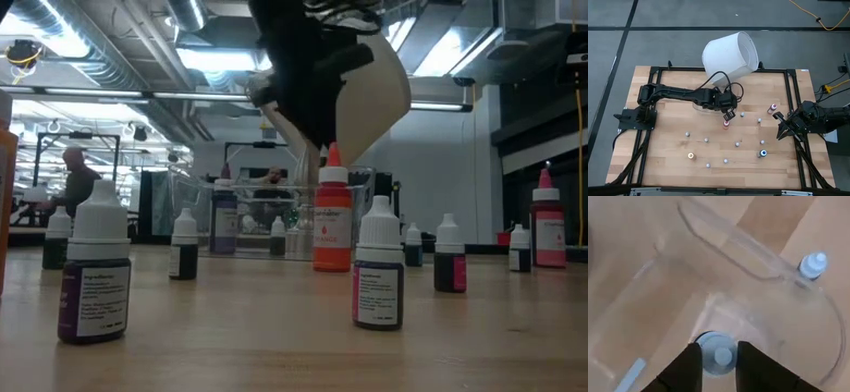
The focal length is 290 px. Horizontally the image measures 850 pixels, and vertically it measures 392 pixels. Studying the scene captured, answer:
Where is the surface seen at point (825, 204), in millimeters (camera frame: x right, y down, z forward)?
(100, -85, 285)

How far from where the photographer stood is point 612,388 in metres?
0.241

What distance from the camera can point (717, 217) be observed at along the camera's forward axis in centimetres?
28.3

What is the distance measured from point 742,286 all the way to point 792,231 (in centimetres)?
7.2

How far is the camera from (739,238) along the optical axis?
27.7 centimetres

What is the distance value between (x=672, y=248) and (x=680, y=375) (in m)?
0.213

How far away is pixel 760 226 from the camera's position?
0.918 ft

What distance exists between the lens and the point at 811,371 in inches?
9.54

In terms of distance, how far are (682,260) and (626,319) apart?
7.6 cm

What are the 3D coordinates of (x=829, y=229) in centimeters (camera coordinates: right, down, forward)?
(10.1, -6.0, 27.8)

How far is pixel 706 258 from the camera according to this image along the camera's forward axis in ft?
0.891

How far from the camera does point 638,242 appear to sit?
27.7 centimetres

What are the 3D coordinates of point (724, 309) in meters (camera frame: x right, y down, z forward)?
(0.004, 0.014, 0.258)

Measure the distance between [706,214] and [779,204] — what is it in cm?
7.1

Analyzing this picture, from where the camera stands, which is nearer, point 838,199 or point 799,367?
point 799,367

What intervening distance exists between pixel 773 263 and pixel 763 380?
204 millimetres

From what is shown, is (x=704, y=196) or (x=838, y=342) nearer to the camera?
(x=838, y=342)

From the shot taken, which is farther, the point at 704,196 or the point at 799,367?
the point at 704,196

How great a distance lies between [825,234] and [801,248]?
2.6 cm

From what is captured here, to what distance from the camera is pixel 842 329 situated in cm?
25.1

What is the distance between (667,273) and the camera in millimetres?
268
